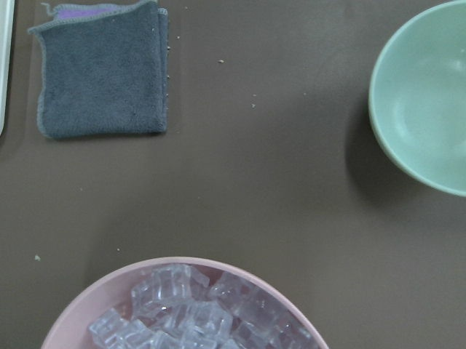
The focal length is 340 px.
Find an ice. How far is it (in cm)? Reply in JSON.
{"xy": [230, 289], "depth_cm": 22.7}
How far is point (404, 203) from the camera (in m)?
0.278
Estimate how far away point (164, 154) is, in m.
0.314
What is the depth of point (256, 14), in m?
0.311
